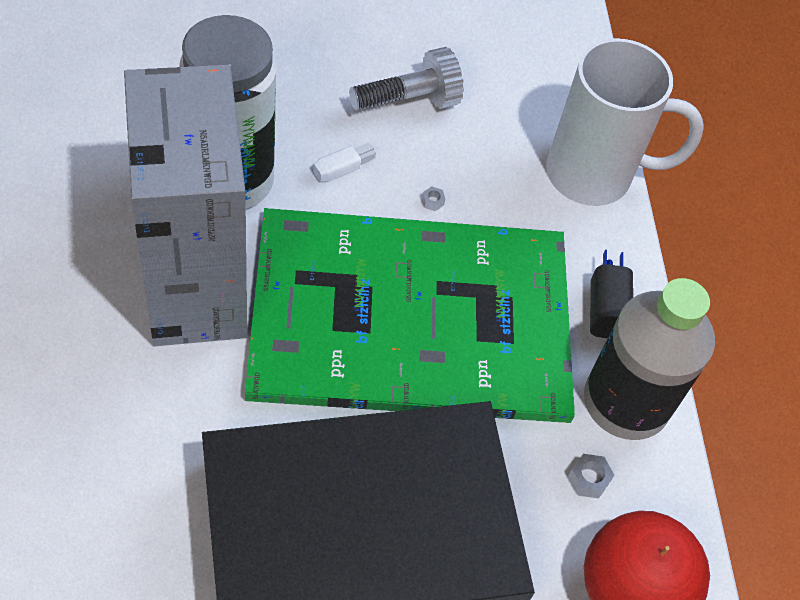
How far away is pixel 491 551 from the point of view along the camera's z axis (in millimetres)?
734

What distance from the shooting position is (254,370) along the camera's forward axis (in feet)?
2.713

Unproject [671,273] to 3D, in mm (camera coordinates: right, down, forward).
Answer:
(419, -41, 1833)

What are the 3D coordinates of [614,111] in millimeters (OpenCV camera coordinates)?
(155, -136, 856)

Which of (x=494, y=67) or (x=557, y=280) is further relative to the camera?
(x=494, y=67)

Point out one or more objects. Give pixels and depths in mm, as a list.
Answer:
- bottle (650, 360): 759 mm
- plug (342, 162): 928 mm

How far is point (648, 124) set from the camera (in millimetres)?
874

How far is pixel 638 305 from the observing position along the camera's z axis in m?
0.773

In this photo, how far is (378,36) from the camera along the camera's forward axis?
102.3 centimetres

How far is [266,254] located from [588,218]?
258 millimetres

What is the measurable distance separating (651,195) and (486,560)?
1.274 m

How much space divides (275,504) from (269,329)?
0.502 feet

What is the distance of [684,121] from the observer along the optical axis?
6.569 ft

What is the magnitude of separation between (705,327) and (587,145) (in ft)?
0.643

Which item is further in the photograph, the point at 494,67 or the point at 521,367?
the point at 494,67

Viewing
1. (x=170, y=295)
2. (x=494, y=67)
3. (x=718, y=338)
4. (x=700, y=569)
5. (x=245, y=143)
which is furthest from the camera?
(x=718, y=338)

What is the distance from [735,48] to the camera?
2.106m

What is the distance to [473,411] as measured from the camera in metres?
0.784
